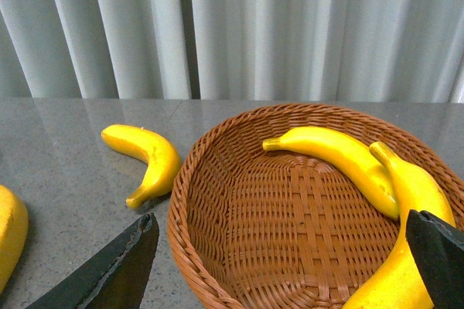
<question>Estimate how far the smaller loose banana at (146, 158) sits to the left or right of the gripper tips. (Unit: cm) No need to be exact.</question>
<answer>left by 14 cm</answer>
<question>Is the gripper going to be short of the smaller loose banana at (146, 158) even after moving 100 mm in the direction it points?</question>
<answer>yep</answer>
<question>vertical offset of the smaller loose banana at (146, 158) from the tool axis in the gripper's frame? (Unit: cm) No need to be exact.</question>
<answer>down by 13 cm</answer>
